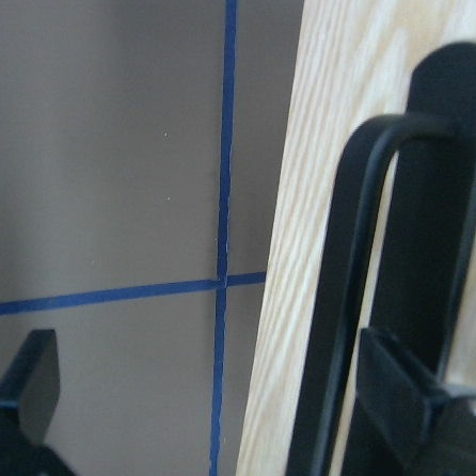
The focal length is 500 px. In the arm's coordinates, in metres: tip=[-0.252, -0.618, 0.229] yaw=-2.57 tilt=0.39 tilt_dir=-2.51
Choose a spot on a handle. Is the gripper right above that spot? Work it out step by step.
Handle: pixel (344, 284)
Where the gripper would land: (77, 220)
Gap right in the picture ≈ 0.027 m
Gap up in the picture ≈ 0.024 m (measured parallel to the ground, though from here the point appears below the landing spot)
Picture right, in the arm's axes = (cos(yaw), sin(yaw)) = (cos(-2.57), sin(-2.57)) = (-0.841, -0.541)
Picture up, in the arm's axes = (-sin(yaw), cos(yaw)) = (0.541, -0.841)
Move = gap right × picture right + gap up × picture up = 0.027 × (-0.841, -0.541) + 0.024 × (0.541, -0.841) = (-0.010, -0.035) m
Target = tip + move = (-0.252, -0.618) + (-0.010, -0.035) = (-0.262, -0.653) m
Length of the move = √((-0.010)² + (-0.035)²) = 0.036 m
Lined up (within 0.02 m)? 0.036 ≥ 0.02, so no
